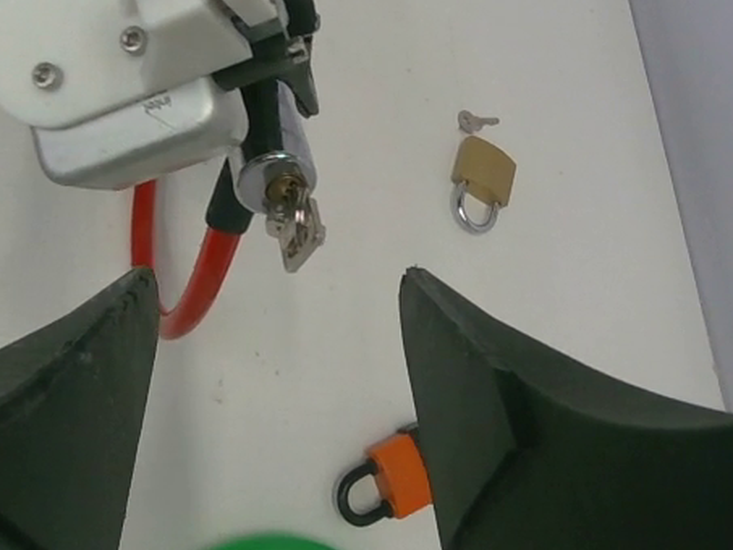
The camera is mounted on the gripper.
How far back from the lens is the brass padlock?
0.476 m
Teleop here, how wide is the brass padlock so I can set the jaws?
0.049 m
